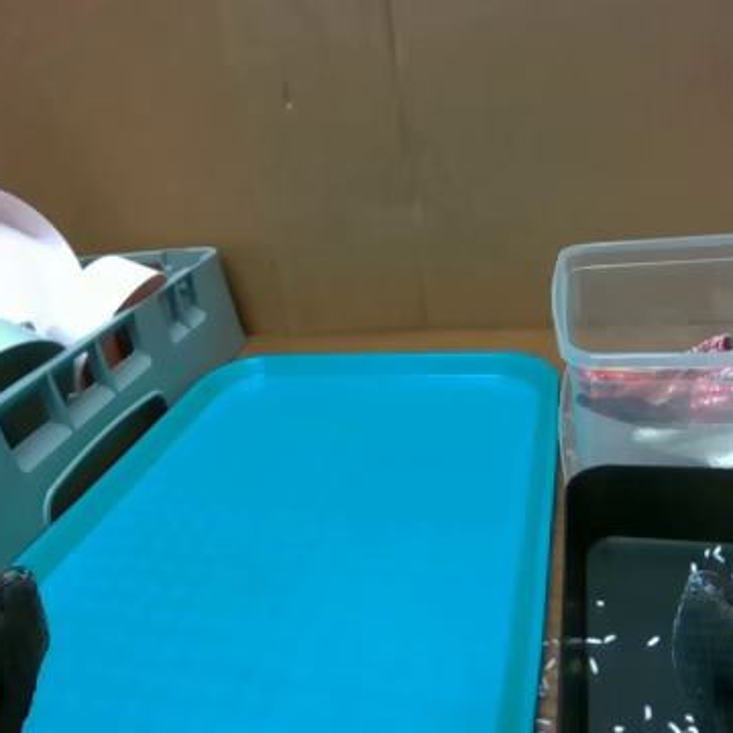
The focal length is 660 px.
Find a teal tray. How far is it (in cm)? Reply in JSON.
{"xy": [292, 569], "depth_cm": 37.2}
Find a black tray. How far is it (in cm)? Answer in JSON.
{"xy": [650, 516], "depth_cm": 34.5}
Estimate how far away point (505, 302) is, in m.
0.616
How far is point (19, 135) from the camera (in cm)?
67.8
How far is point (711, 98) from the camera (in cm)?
49.7
